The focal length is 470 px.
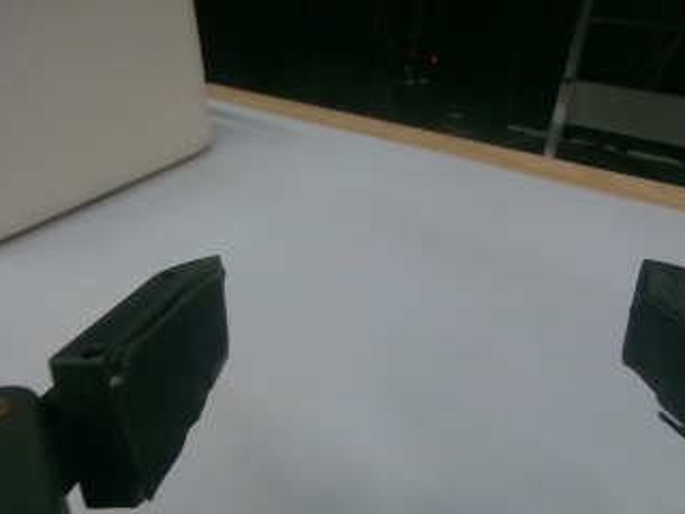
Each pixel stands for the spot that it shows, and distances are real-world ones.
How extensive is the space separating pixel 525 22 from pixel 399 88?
0.485 metres

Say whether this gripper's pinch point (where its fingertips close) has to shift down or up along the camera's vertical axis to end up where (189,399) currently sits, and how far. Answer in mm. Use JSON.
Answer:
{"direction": "down", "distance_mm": 17}

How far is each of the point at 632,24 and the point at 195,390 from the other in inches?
70.76

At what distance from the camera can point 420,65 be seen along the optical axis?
1.803 metres

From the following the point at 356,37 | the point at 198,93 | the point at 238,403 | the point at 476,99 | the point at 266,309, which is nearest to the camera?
the point at 238,403

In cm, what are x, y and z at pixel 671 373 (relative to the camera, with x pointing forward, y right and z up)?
(7.5, 5.6, -2.0)

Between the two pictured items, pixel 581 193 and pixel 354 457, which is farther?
pixel 581 193

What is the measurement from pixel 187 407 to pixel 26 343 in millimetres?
227

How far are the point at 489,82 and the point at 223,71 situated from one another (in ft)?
3.189

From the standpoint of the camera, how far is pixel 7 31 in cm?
28.2

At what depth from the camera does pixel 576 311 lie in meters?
0.270

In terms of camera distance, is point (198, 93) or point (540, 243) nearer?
point (540, 243)

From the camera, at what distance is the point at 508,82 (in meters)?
1.678

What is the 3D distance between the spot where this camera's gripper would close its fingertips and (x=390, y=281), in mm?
184

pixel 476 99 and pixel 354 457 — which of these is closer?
pixel 354 457

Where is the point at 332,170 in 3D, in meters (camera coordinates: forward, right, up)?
(0.423, -0.008, 0.078)

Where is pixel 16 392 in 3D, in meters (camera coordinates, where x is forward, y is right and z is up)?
(0.065, -0.043, -0.018)

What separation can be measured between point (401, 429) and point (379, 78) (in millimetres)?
1495

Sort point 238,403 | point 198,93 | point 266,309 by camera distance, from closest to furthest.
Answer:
point 238,403 → point 266,309 → point 198,93

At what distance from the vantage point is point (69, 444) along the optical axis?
0.215ft

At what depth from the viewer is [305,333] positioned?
0.260 m

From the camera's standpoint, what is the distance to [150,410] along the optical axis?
0.226 feet

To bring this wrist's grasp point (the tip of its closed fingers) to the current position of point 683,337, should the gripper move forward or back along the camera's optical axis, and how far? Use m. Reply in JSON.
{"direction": "back", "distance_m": 0.039}

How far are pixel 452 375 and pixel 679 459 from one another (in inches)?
4.12

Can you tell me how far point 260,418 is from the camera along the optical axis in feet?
0.711

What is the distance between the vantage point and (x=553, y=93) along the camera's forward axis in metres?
1.655

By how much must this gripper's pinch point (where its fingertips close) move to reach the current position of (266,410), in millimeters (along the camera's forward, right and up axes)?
(109, -53, -65)
